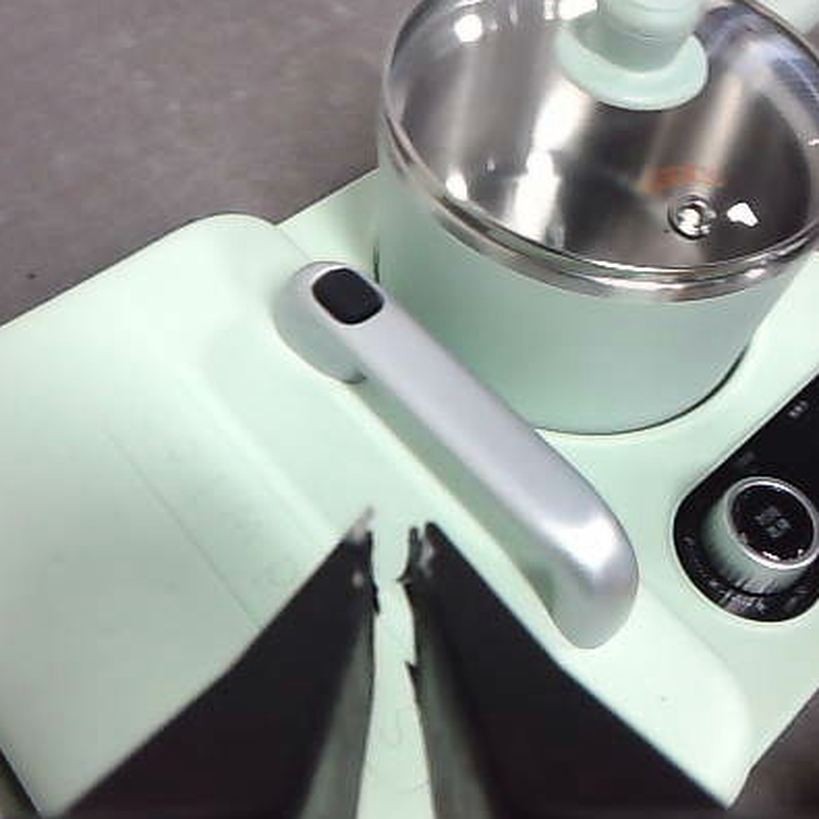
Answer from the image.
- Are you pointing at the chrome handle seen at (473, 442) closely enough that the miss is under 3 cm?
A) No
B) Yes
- A) No
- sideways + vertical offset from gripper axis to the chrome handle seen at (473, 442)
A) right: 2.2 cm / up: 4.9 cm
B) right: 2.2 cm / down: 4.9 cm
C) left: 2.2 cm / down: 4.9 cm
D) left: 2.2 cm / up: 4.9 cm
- B) right: 2.2 cm / down: 4.9 cm
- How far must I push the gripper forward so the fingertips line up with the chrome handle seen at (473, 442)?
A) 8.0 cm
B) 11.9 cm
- B) 11.9 cm
